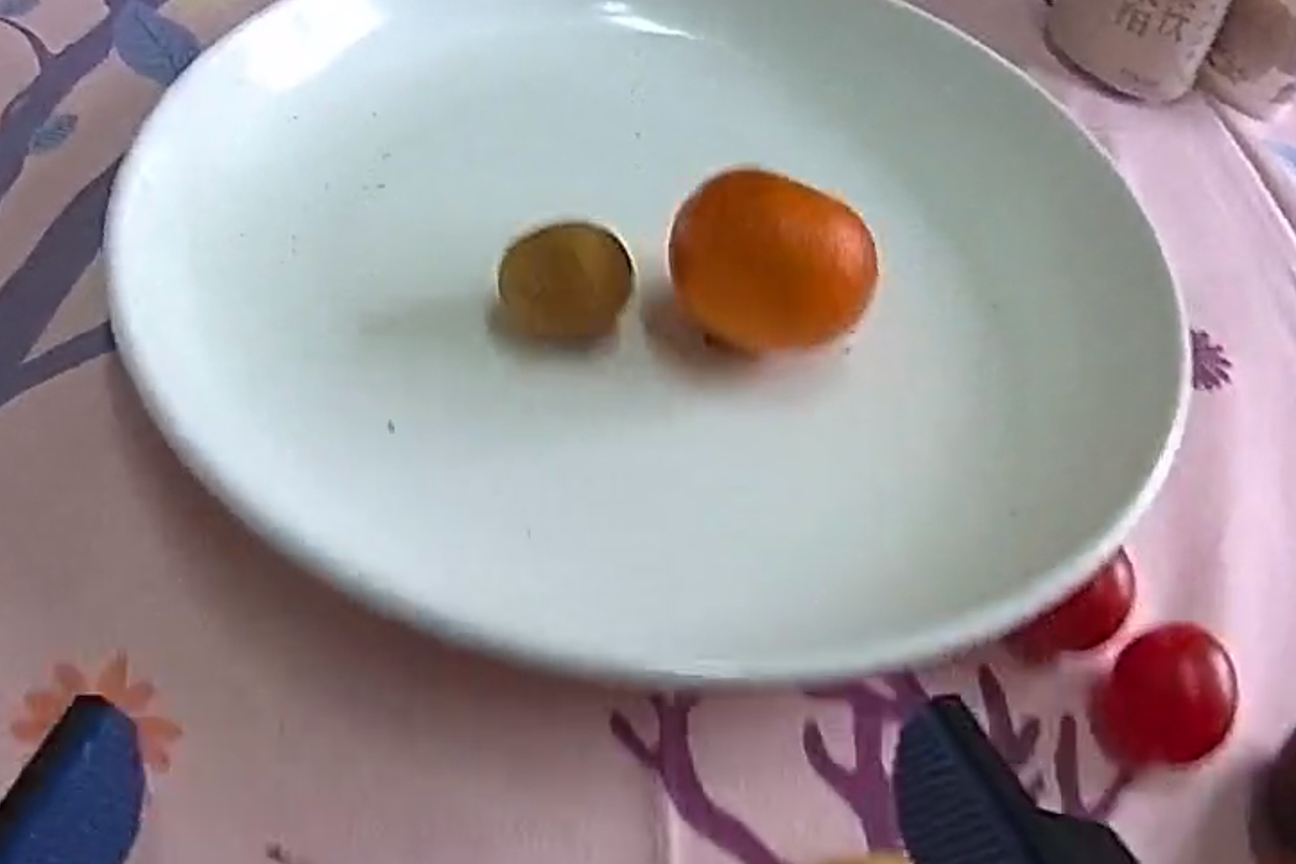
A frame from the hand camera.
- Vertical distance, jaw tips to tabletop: 6.7 centimetres
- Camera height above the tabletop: 19.2 centimetres
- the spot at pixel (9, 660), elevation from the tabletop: 0.0 centimetres
